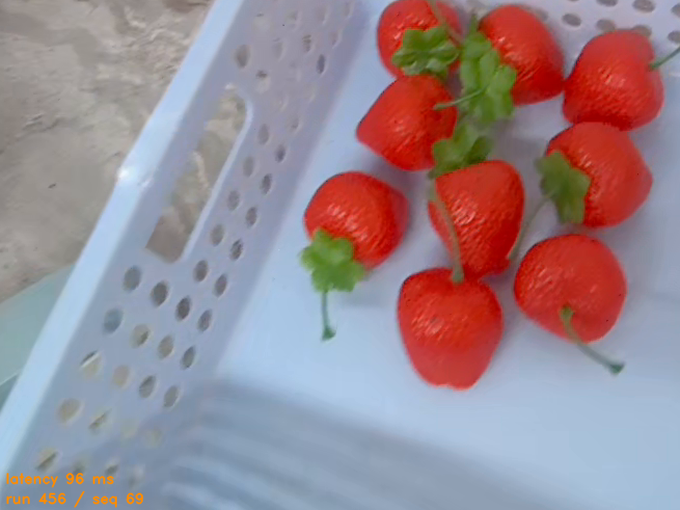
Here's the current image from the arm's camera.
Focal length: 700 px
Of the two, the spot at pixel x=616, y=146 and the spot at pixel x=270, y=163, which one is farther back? The spot at pixel x=270, y=163.
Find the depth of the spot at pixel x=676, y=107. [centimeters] 27.9cm.
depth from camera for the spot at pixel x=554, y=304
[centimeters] 24.1cm.
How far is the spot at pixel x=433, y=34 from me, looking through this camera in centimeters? 28.7cm.
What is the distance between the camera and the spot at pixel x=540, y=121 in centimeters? 29.4cm.
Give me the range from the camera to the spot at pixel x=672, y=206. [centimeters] 26.7cm.
